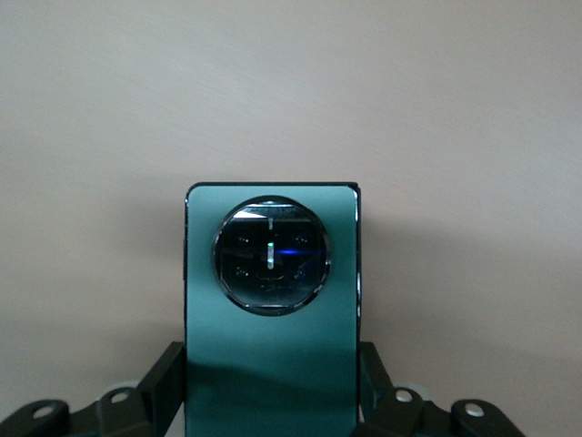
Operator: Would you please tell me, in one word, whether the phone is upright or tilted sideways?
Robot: Upright.
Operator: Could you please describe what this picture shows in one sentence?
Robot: A teal-green smartphone with a large round black camera module stands between two black gripper fingers against a plain pale background.
Operator: From the camera's point of view, is the spot at pixel (45, 191) or the green phone located at (272, 310) farther away?
Robot: The spot at pixel (45, 191).
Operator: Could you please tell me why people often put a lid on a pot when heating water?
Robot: A lid traps heat, so the water boils faster and uses less energy.
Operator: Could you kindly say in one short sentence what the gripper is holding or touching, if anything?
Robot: The gripper appears to be holding a green phone between its two black fingers.
Operator: How far back from the lens is the spot at pixel (237, 289)?
Robot: About 131 millimetres.
Operator: Checking: how far is the spot at pixel (105, 79) from my camera right now?
Robot: About 184 millimetres.
